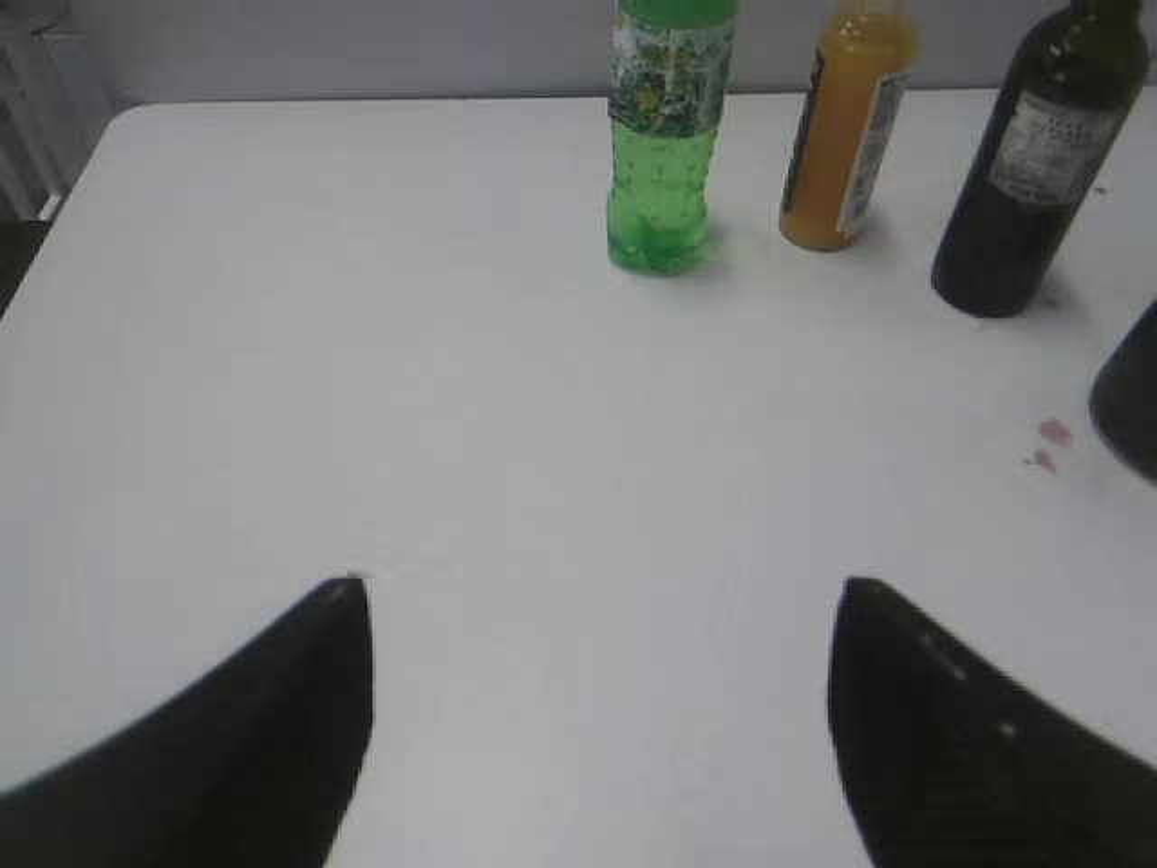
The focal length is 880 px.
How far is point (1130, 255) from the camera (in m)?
0.550
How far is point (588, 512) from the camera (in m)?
0.415
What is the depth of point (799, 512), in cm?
41.6
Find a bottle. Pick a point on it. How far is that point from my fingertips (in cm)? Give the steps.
Where the fingertips would meet: pixel (599, 647), depth ≈ 12.0 cm
Bottle: pixel (1074, 82), depth ≈ 39.9 cm
Forward = object depth - fingertip depth = 39.9 - 12.0 = 27.9 cm
Right of the fingertips ≈ 21.7 cm
Down from the fingertips ≈ -17.7 cm
Straight-line distance = √(forward² + right² + down²) = √(27.9² + 21.7² + (-17.7)²) = 39.5 cm
